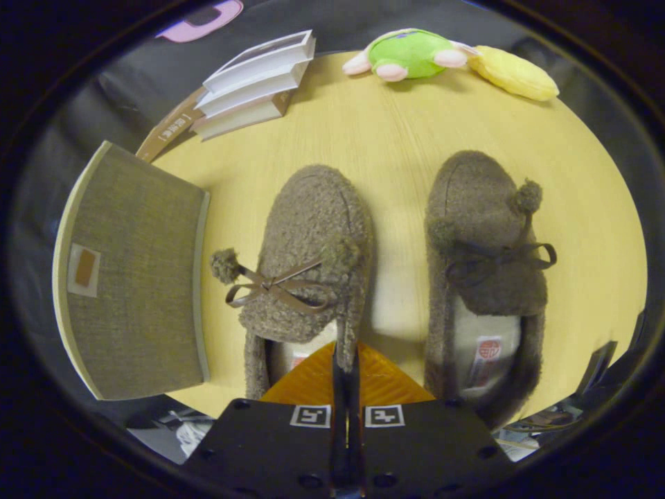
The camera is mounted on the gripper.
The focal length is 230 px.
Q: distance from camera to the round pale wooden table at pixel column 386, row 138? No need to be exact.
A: 9in
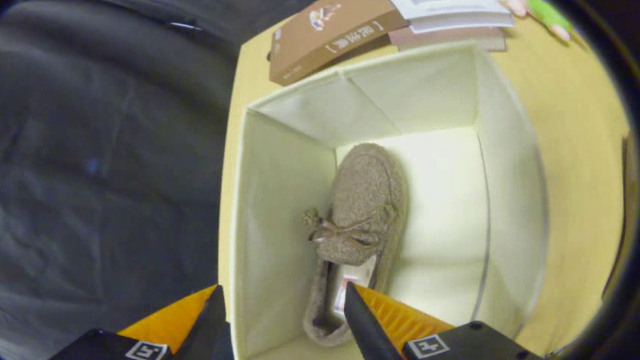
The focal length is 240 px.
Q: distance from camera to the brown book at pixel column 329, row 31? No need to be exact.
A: 13in
